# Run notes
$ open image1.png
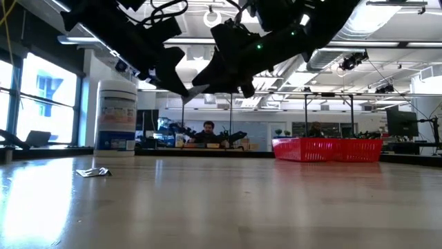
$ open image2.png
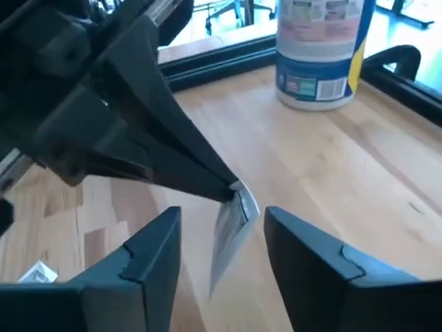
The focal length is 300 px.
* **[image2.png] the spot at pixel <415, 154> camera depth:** 12.9 inches
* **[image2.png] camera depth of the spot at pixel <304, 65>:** 14.2 inches
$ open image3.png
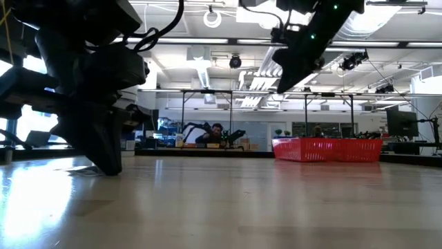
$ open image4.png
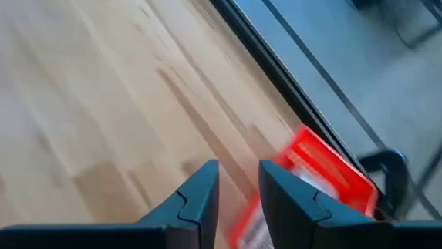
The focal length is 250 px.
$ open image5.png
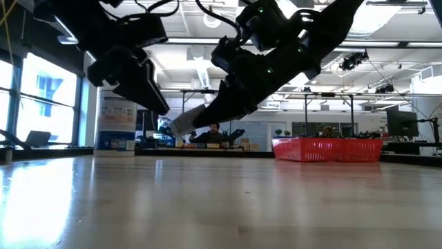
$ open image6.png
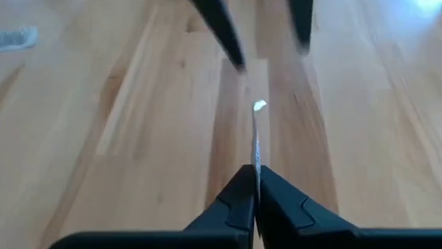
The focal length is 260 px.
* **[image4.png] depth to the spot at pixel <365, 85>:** 75.1 inches
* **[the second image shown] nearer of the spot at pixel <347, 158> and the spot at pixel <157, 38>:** the spot at pixel <157, 38>
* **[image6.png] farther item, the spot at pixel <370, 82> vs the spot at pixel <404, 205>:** the spot at pixel <370, 82>
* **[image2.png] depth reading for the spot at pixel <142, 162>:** 4.7 inches
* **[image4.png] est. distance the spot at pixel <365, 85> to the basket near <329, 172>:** 75.7 inches
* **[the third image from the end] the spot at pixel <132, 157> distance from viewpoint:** 9.9 inches
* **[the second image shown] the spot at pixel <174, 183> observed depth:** 5.0 inches
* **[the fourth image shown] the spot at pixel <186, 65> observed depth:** 12.6 inches
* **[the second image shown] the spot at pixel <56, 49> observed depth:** 4.2 inches
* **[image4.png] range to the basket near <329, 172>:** 11.4 inches
